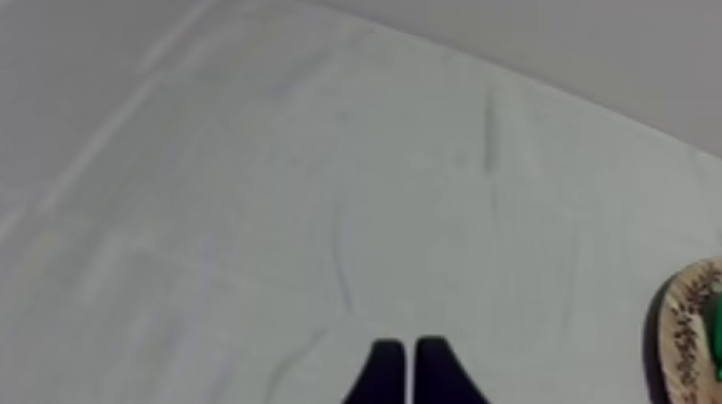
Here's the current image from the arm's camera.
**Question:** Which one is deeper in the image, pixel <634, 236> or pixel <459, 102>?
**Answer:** Pixel <459, 102>.

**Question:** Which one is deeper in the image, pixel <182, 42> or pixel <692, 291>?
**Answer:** Pixel <182, 42>.

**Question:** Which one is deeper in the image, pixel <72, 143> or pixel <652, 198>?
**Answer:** Pixel <652, 198>.

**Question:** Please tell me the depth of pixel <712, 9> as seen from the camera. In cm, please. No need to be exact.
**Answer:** About 57 centimetres.

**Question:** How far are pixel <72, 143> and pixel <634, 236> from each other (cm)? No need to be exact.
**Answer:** About 44 centimetres.

